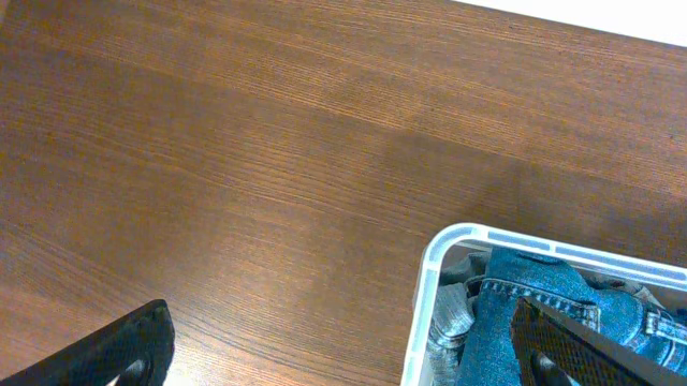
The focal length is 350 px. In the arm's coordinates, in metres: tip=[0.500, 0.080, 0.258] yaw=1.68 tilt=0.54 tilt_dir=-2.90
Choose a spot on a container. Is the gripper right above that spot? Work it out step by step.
Container: at (466, 237)
Spot straight below the gripper: (362, 247)
Gap right in the picture: about 0.068 m
Gap up in the picture: about 0.017 m
Picture right, in the arm's axes = (cos(yaw), sin(yaw)) = (cos(1.68), sin(1.68)) = (-0.109, 0.994)
Picture up, in the arm's axes = (-sin(yaw), cos(yaw)) = (-0.994, -0.109)
Move = gap right * picture right + gap up * picture up = 0.068 * (-0.109, 0.994) + 0.017 * (-0.994, -0.109) = (-0.024, 0.066) m
Target = tip + move = (0.500, 0.080) + (-0.024, 0.066) = (0.476, 0.146) m
Length of the move = sqrt((-0.024)^2 + 0.066^2) = 0.070 m
Lined up (within 0.02 m)? 0.070 >= 0.02, so no
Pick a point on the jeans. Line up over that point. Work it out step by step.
Jeans: at (612, 305)
Spot straight below the gripper: (362, 247)
Gap right in the picture: about 0.166 m
Gap up in the picture: about -0.026 m
Picture right, in the arm's axes = (cos(yaw), sin(yaw)) = (cos(1.68), sin(1.68)) = (-0.109, 0.994)
Picture up, in the arm's axes = (-sin(yaw), cos(yaw)) = (-0.994, -0.109)
Move = gap right * picture right + gap up * picture up = 0.166 * (-0.109, 0.994) + (-0.026) * (-0.994, -0.109) = (0.008, 0.168) m
Target = tip + move = (0.500, 0.080) + (0.008, 0.168) = (0.508, 0.248) m
Length of the move = sqrt(0.008^2 + 0.168^2) = 0.168 m
Lined up before moving (within 0.02 m)? 0.168 >= 0.02, so no
